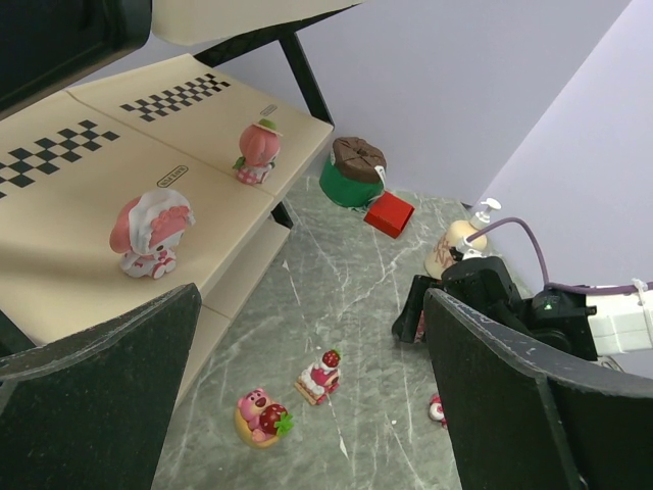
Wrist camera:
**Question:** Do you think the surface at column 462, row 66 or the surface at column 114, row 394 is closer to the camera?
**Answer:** the surface at column 114, row 394

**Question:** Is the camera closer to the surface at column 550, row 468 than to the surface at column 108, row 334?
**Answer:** yes

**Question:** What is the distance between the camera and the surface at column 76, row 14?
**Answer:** 9.6 centimeters

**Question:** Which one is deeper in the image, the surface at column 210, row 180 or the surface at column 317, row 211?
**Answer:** the surface at column 317, row 211

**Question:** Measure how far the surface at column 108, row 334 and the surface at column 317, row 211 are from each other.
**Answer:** 74.3 centimeters

